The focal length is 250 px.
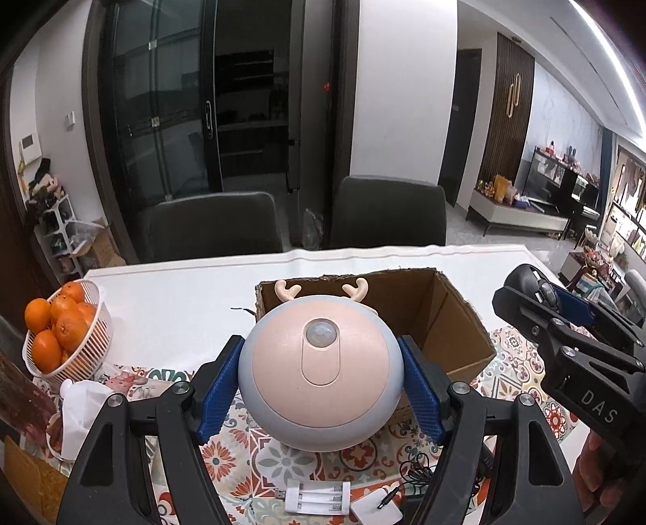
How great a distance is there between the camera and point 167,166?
3.794ft

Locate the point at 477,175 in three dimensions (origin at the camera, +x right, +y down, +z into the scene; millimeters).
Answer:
(1711, -1073, 2145)

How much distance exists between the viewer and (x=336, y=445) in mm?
76

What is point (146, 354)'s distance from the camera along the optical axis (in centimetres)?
33.7

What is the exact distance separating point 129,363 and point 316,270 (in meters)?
0.419

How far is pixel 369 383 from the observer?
0.081 meters

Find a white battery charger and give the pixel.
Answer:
(317, 495)

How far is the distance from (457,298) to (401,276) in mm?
75

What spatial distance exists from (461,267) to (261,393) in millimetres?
606

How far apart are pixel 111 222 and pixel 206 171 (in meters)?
0.761

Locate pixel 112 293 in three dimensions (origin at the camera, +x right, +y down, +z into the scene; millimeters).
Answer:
(-494, 45, 436)

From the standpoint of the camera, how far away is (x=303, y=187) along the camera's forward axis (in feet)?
5.023

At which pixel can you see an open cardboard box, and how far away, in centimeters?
(444, 319), 29.1 centimeters

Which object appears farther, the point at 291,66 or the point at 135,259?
the point at 135,259

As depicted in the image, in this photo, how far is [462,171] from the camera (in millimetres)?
2441

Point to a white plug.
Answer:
[378, 515]

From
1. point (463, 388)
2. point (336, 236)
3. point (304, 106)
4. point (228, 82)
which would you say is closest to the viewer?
point (463, 388)

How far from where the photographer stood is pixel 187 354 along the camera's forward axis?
1.150 feet

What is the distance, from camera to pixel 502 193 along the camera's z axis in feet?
6.337

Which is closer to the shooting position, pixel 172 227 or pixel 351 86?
pixel 172 227
